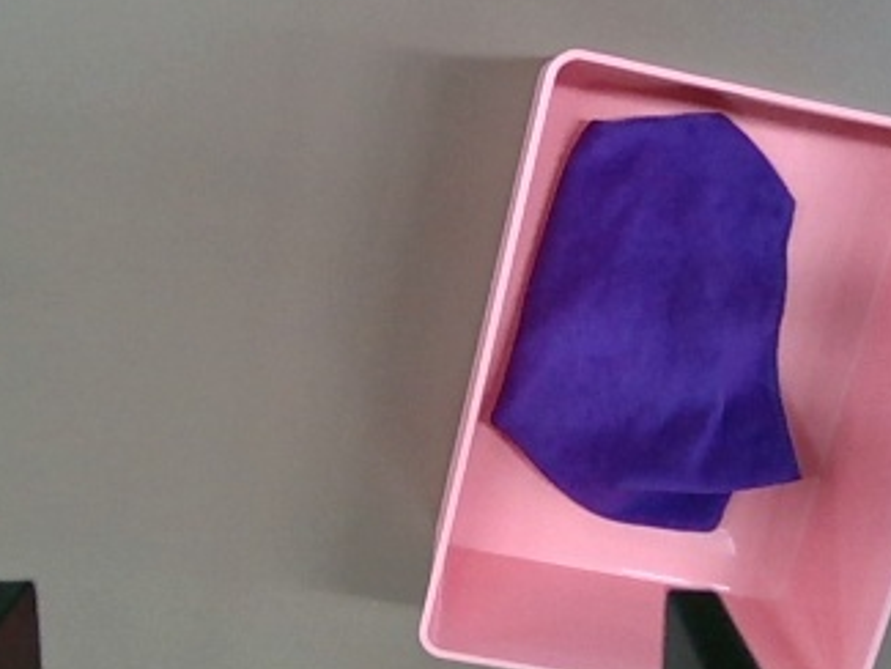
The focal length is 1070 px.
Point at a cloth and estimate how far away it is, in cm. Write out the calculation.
Position in the image: (640, 398)
Endpoints: (640, 120), (648, 526)
Apparent size = sqrt((648 - 640)^2 + (526 - 120)^2) = 406 px
Actual size: about 24.0 cm
Distance from the camera = focal length * actual size / apparent size = 1070 * 24.0 / 406 = 63.3 cm
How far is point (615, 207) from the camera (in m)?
0.589
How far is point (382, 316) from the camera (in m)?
0.614
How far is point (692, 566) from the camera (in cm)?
65.2
